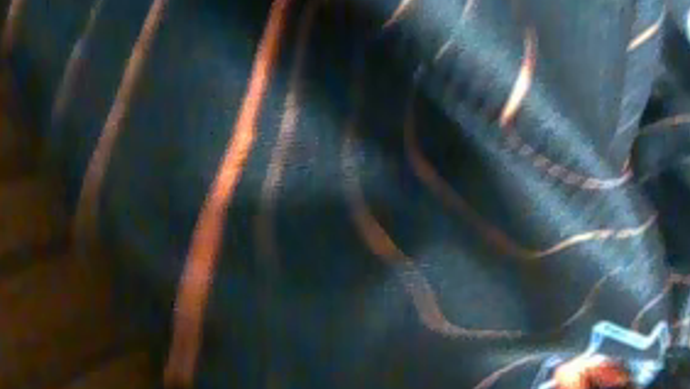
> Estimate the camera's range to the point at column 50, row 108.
The point at column 50, row 108 sits about 9.3 cm away.
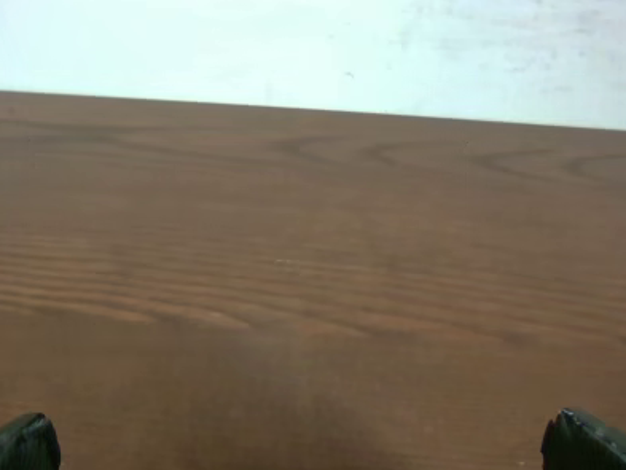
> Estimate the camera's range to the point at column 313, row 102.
The point at column 313, row 102 sits about 60.5 cm away.
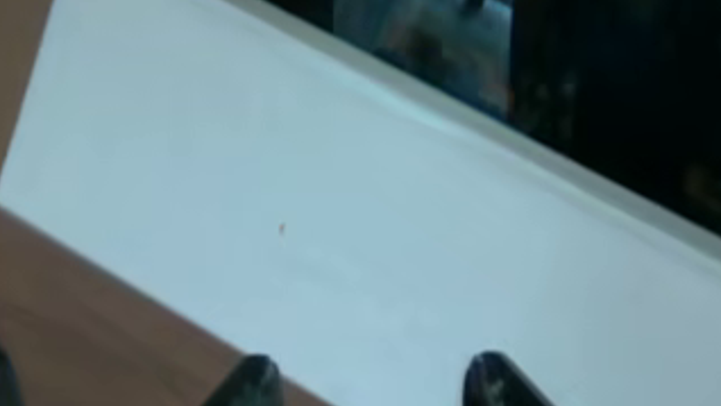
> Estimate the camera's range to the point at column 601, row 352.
The point at column 601, row 352 sits about 77.6 cm away.
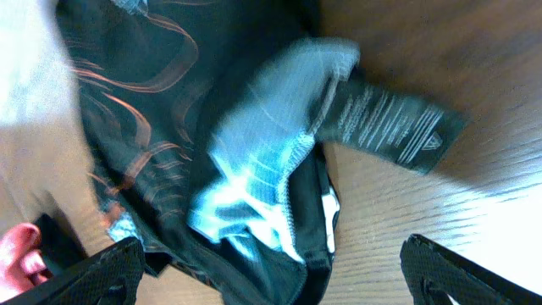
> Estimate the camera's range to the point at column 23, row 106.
The point at column 23, row 106 sits about 37.0 cm away.
